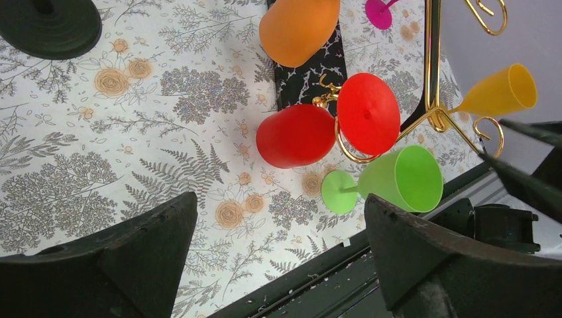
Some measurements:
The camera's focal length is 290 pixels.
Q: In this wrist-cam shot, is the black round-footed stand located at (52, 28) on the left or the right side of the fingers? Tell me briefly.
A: Going by the photo, left.
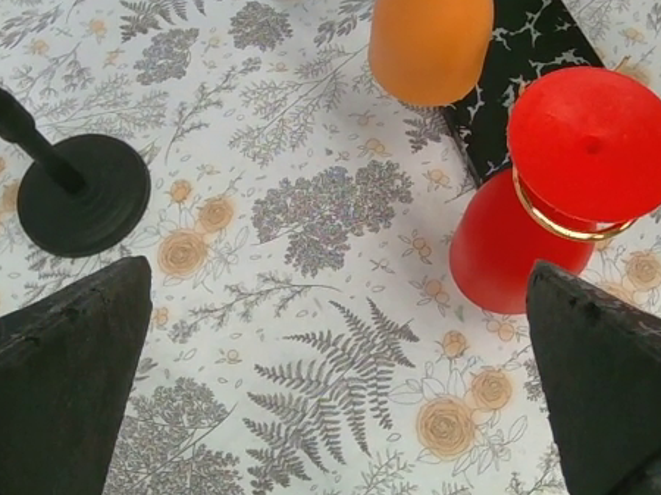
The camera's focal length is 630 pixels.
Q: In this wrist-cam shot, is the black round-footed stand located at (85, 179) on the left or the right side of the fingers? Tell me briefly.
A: Going by the photo, left.
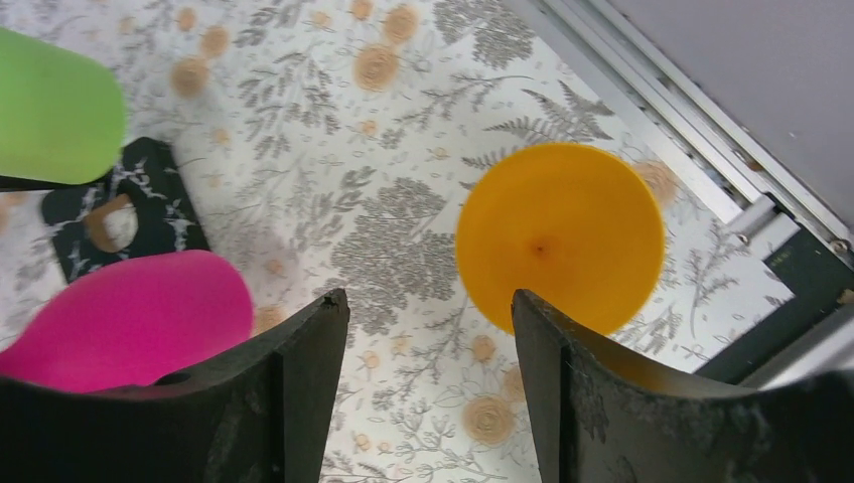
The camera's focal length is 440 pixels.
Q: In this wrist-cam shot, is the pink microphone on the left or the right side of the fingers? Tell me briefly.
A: Going by the photo, left.
